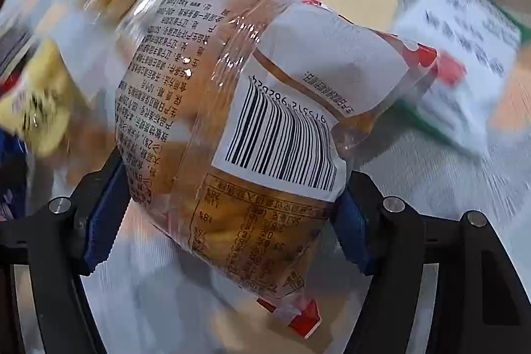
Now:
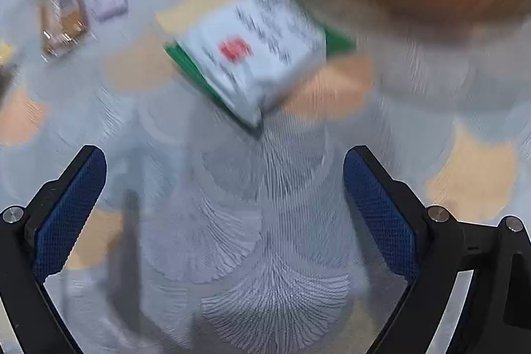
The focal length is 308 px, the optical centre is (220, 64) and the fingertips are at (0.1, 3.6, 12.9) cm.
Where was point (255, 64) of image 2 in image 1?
[474, 83]
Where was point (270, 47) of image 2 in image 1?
[477, 57]
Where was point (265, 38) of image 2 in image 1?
[468, 46]
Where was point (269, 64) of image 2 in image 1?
[485, 80]
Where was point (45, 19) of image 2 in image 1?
[126, 52]
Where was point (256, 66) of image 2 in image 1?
[475, 86]
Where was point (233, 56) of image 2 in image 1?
[450, 79]
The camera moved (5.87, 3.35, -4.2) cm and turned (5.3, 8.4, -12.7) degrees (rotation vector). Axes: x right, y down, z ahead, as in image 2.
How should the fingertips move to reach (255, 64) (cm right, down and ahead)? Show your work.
Same point in image 1: (474, 83)
Lens distortion: too large to triangulate
Estimated depth ≈ 13.5 cm
Right of the camera = (x - centre x) × depth / focal length = (255 - 220) × 13.5 / 308 = 1.5 cm
Down from the camera = (y - centre y) × depth / focal length = (64 - 64) × 13.5 / 308 = 0.0 cm
Offset = (right, down, depth) - fingertips = (1.5, 0.0, 13.5) - (0.1, 3.6, 12.9) = (1.4, -3.6, 0.6) cm
Would the fingertips close on that exact spot? no
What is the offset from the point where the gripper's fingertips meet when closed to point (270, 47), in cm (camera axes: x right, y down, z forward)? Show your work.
Same point in image 1: (477, 57)
Lens distortion: too large to triangulate
Estimated depth ≈ 13.9 cm
Right of the camera = (x - centre x) × depth / focal length = (270 - 220) × 13.9 / 308 = 2.3 cm
Down from the camera = (y - centre y) × depth / focal length = (47 - 64) × 13.9 / 308 = -0.8 cm
Offset = (right, down, depth) - fingertips = (2.3, -0.8, 13.9) - (0.1, 3.6, 12.9) = (2.2, -4.4, 1.0) cm
Would the fingertips close on that exact spot? no
